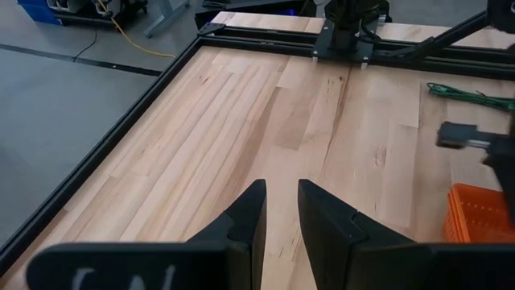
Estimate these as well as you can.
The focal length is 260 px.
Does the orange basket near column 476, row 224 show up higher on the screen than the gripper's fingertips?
No

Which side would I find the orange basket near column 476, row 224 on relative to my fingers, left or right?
Right

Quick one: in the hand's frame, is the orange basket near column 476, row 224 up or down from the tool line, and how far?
Down 6 inches

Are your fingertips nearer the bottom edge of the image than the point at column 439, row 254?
No

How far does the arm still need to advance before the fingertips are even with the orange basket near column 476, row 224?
7 inches

